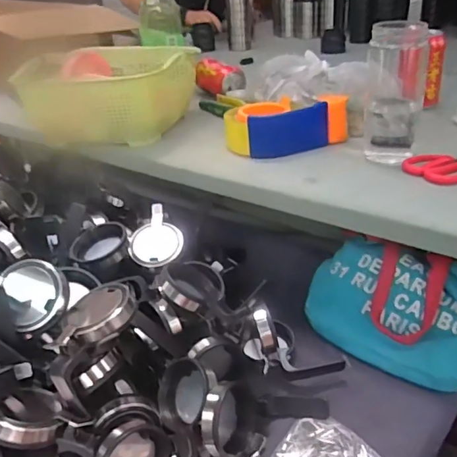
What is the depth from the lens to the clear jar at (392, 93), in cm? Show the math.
Opposite edges: (401, 20), (391, 166)
True span across the view ≈ 17.3 cm
Apparent span = √((401 - 391)² + (166 - 20)²) = 146 px
Focal length ≈ 500 px
Distance = focal length × true span / apparent span = 500 × 17.3 / 146 = 59.2 cm
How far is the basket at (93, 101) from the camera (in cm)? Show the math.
Opposite edges: (10, 85), (196, 86)
True span across the view ≈ 30.4 cm
Apparent span = √((196 - 10)² + (86 - 85)²) = 186 px
Distance = focal length × true span / apparent span = 500 × 30.4 / 186 = 81.7 cm
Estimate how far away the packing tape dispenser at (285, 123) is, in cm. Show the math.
Opposite edges: (224, 134), (347, 121)
True span across the view ≈ 17.4 cm
Apparent span = √((347 - 224)² + (134 - 121)²) = 124 px
Distance = focal length × true span / apparent span = 500 × 17.4 / 124 = 70.2 cm
